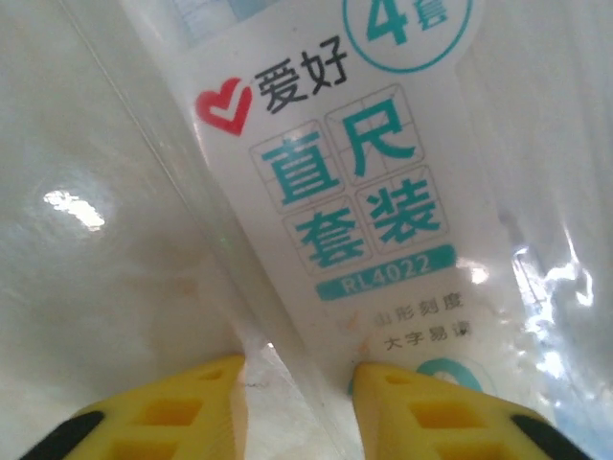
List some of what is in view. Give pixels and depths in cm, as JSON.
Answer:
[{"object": "teal-printed white card", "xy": [364, 182], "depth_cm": 7.9}]

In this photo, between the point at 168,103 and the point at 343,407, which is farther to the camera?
the point at 343,407

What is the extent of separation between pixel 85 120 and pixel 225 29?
30 millimetres

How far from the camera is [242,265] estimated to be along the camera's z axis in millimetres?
81

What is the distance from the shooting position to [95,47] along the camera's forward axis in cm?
6.4

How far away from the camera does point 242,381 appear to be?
0.075 m

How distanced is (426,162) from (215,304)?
2.16 inches

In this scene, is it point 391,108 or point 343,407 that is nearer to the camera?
point 391,108

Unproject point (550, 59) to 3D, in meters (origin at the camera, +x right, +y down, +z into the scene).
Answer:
(0.052, -0.036, 0.078)

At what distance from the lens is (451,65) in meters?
0.074

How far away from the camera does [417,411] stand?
0.233 ft

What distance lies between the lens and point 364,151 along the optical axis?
0.076 metres

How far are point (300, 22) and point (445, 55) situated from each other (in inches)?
1.14

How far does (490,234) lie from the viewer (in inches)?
3.46

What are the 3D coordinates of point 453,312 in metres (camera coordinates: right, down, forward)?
(0.038, 0.020, 0.093)

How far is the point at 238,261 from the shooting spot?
3.15 inches

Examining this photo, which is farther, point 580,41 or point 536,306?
point 536,306

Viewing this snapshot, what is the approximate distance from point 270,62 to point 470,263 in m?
0.063
